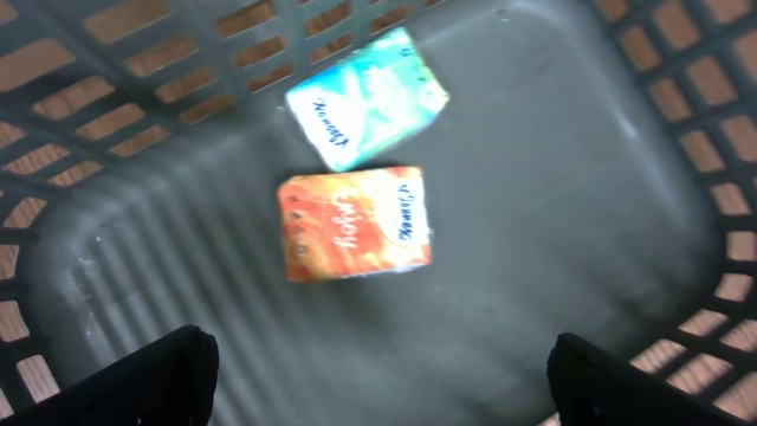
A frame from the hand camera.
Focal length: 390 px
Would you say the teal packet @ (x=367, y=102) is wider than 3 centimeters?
Yes.
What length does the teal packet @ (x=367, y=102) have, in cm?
Roughly 7.5 centimeters.
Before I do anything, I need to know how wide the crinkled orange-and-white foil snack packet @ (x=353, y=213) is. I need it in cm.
Roughly 7.5 centimeters.
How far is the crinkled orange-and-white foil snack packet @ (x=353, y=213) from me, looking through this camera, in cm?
Roughly 20.0 centimeters.
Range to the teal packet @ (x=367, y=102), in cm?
Roughly 20.1 centimeters.
